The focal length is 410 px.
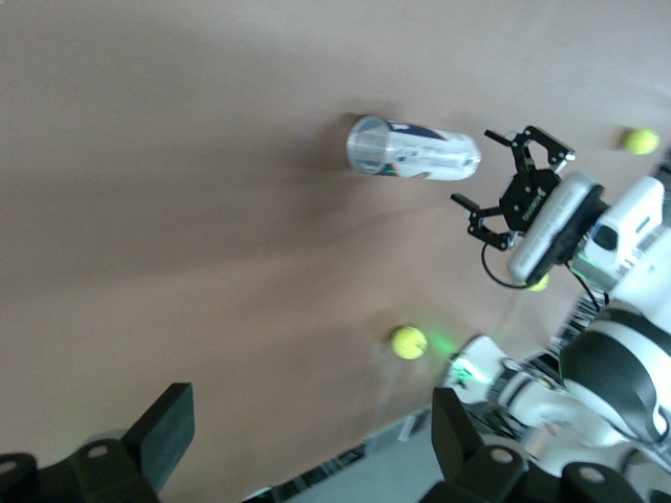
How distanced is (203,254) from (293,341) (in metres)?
0.25

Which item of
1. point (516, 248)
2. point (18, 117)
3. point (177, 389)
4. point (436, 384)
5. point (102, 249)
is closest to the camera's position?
point (177, 389)

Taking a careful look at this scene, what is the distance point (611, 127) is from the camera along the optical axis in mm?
1010

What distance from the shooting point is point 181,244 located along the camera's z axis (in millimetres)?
480

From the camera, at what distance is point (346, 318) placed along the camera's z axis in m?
0.74

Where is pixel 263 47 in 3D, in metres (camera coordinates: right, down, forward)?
(-0.079, -0.220, 0.426)

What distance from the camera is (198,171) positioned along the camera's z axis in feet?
1.48

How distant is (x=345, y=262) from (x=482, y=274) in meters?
0.46

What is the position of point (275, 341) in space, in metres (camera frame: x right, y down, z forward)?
(-0.103, 0.138, 0.657)

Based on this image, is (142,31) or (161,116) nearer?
(142,31)

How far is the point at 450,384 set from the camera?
113.3 cm

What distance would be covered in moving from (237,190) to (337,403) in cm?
56.2

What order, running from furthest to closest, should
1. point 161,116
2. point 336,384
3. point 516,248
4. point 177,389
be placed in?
point 336,384 > point 516,248 > point 161,116 > point 177,389

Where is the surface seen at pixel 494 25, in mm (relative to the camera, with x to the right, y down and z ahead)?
(234, -347, 606)

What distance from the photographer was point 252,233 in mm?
532

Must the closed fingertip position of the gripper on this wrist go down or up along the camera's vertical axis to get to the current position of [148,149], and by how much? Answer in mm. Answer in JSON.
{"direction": "up", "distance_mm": 170}

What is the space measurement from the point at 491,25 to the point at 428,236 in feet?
1.16

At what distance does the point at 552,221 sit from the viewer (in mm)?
447

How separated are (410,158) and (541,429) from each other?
2.679ft

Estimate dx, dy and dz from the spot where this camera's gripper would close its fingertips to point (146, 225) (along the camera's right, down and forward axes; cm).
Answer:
(-20.2, -9.6, 28.1)

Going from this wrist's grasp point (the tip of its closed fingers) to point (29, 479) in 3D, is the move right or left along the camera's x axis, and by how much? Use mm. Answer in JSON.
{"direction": "left", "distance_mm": 66}

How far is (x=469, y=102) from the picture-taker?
65.7cm

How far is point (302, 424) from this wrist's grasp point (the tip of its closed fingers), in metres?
0.73

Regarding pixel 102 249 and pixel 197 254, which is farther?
pixel 197 254

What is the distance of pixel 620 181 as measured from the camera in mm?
1224

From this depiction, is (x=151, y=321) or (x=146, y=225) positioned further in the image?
(x=151, y=321)

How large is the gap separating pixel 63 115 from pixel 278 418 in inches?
24.06
